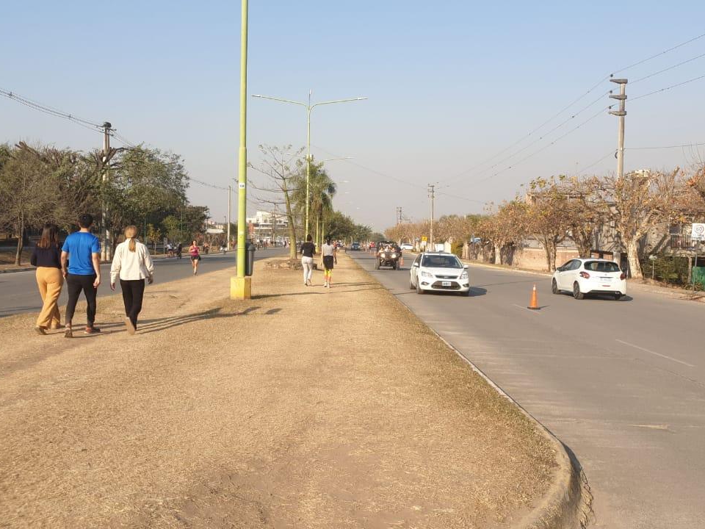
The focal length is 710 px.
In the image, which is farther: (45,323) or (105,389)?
(45,323)

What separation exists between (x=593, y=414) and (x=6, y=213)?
40.4 meters

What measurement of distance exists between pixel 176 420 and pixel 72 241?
571cm

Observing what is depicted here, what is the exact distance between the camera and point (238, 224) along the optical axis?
55.2 ft

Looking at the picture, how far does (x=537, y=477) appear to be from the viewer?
15.7 feet

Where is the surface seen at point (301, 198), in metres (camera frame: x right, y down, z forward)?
(-3.41, -4.44, 47.49)

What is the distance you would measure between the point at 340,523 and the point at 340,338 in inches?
295

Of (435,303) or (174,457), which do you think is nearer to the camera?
(174,457)

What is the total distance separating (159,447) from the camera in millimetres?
5157

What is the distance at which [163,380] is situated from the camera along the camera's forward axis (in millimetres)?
7599

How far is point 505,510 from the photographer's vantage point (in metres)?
4.21

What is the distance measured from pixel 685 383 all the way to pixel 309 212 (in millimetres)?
34718

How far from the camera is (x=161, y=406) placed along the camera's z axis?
254 inches

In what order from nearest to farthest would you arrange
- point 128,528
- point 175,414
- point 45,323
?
point 128,528
point 175,414
point 45,323

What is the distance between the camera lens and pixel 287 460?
502 cm

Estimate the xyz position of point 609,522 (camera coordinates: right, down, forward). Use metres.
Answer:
(1.63, 1.63, 4.49)

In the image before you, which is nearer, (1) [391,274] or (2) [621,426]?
(2) [621,426]

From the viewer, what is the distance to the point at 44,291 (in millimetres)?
10693

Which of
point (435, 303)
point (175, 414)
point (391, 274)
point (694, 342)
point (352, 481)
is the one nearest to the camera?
point (352, 481)

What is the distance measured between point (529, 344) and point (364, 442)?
7500 mm

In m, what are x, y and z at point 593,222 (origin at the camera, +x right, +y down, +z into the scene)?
(15.57, -2.68, 45.78)

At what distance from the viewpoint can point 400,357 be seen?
31.7ft

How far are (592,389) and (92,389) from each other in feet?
18.6
